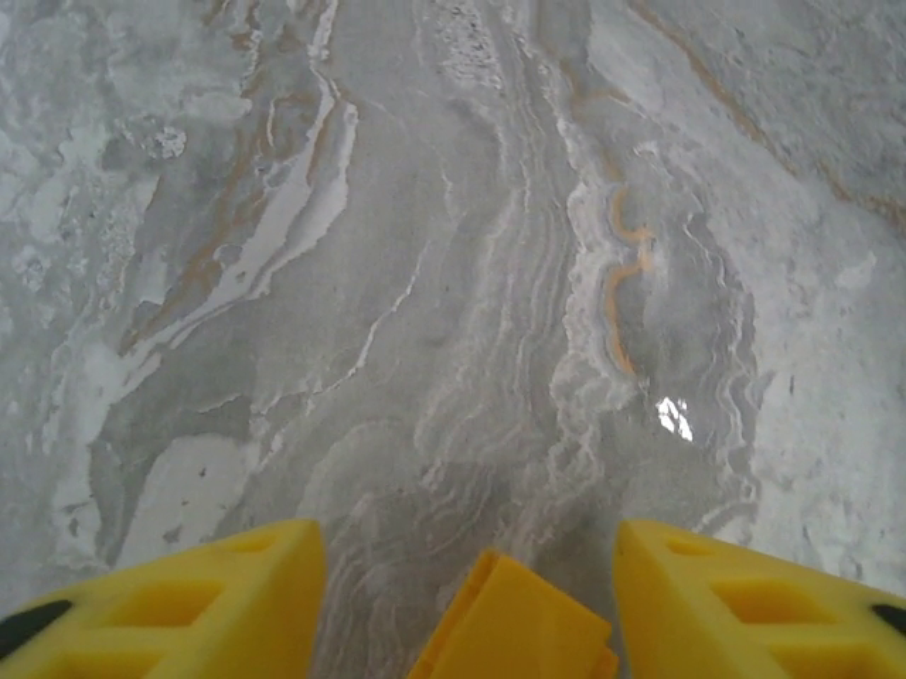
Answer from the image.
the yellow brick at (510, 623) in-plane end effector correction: 0.006 m to the right, 0.001 m down
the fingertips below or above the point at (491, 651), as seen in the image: above
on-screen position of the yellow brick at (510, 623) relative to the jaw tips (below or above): below
